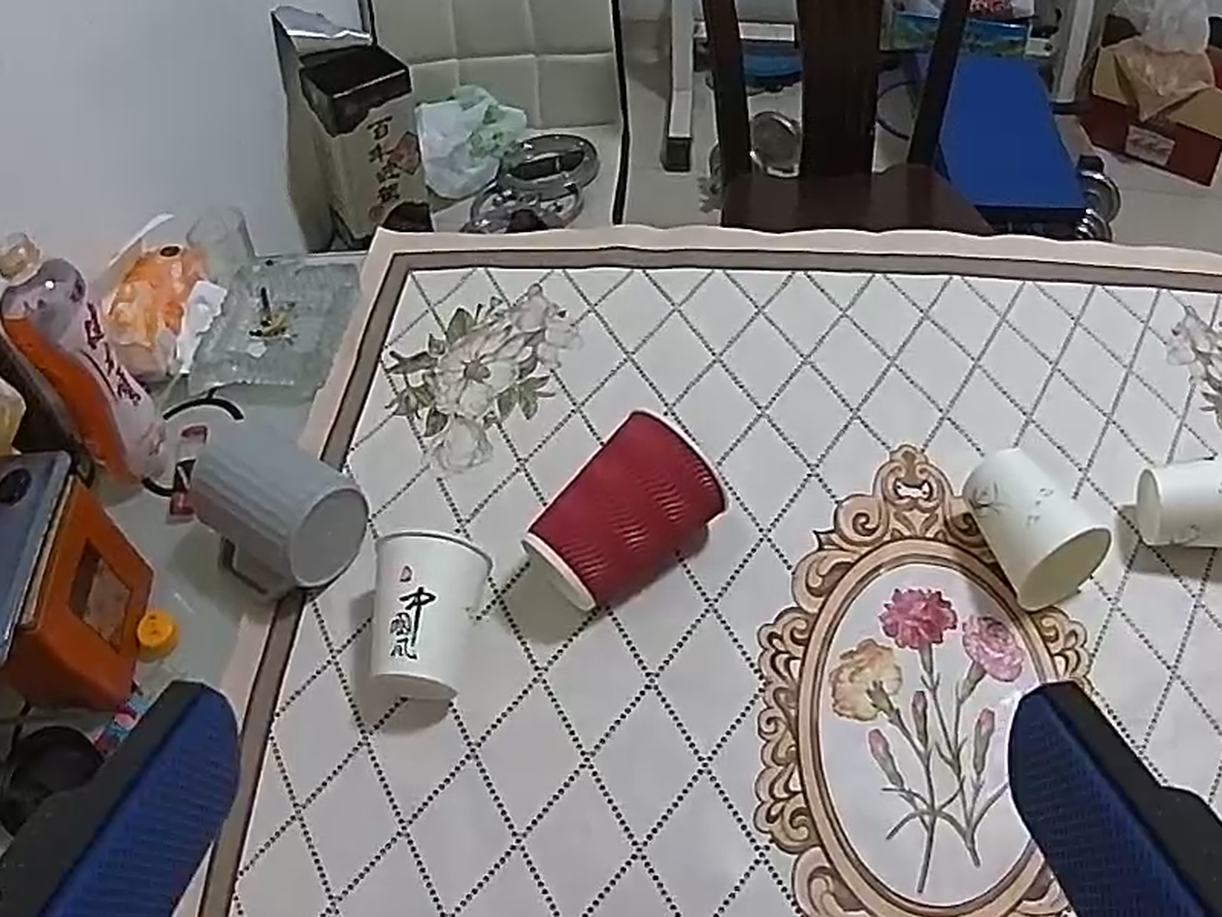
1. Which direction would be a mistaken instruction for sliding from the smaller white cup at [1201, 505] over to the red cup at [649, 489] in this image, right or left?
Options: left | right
right
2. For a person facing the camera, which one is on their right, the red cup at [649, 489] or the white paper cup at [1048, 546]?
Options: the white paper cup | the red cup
the red cup
